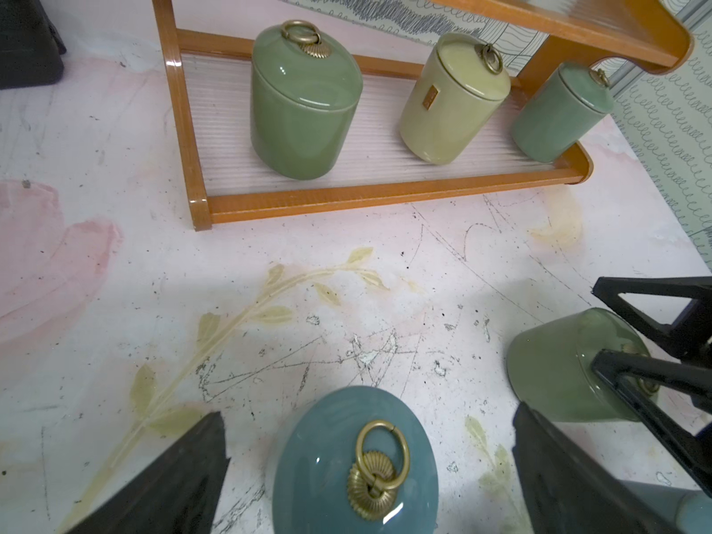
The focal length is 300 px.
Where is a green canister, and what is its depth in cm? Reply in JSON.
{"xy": [572, 101], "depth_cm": 34.0}
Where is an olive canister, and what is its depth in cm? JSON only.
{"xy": [305, 78], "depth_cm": 18.8}
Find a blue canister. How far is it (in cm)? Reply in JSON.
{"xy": [352, 468], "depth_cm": 11.8}
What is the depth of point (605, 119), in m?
0.61
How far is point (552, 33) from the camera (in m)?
0.22
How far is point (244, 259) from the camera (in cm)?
22.8
